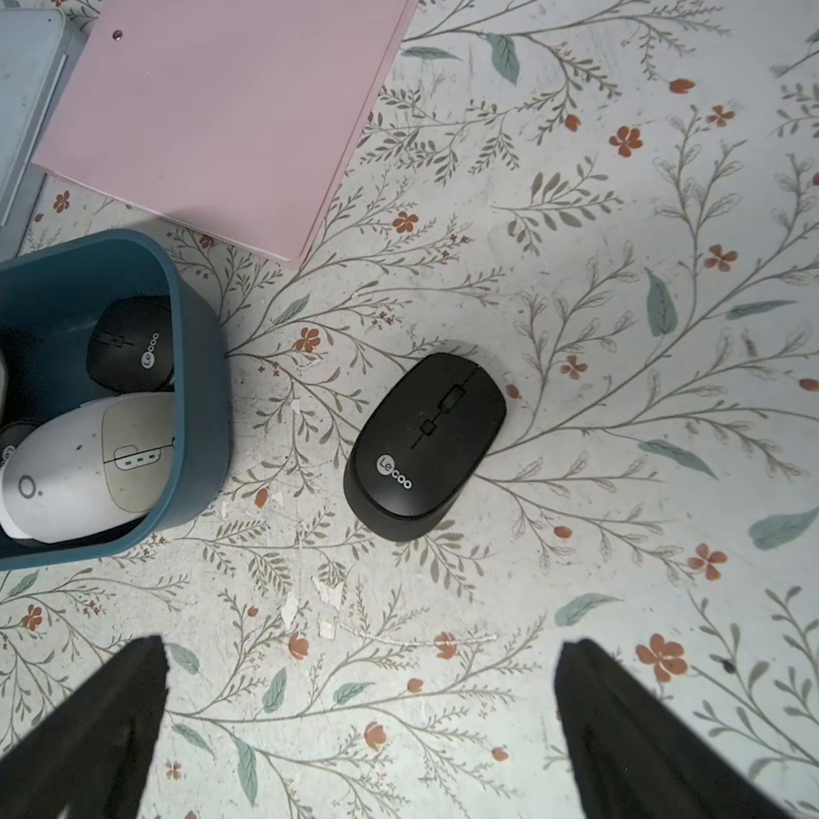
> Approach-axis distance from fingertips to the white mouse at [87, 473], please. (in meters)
0.130
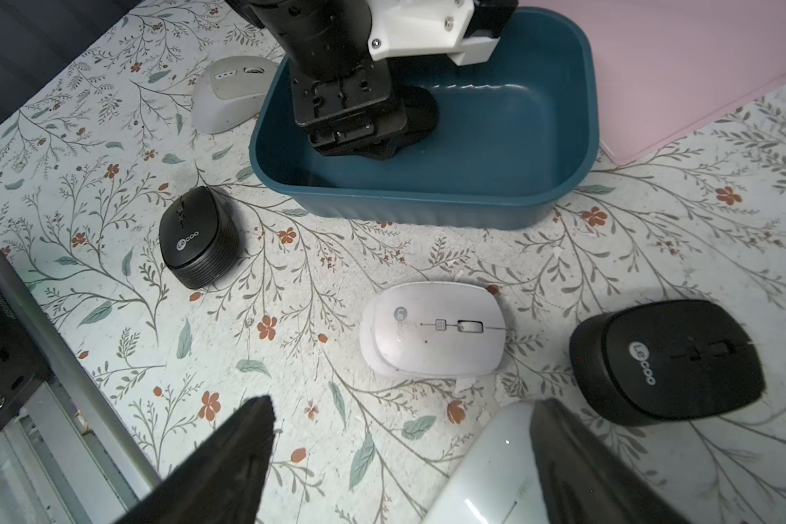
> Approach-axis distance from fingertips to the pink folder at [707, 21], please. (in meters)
0.273
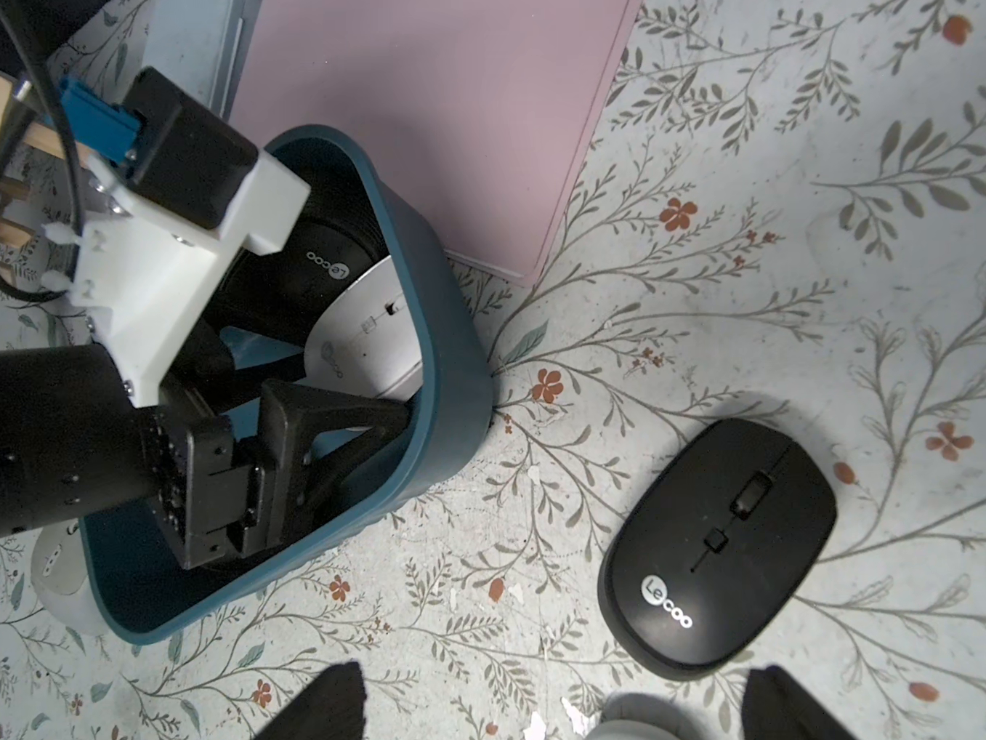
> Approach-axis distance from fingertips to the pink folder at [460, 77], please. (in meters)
0.237
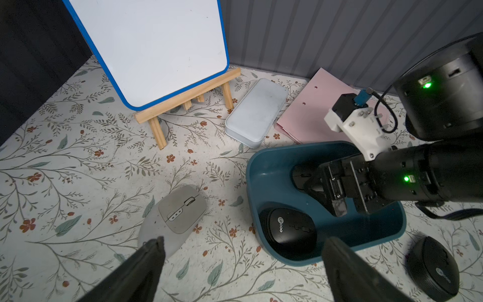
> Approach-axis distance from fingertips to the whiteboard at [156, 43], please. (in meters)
0.236
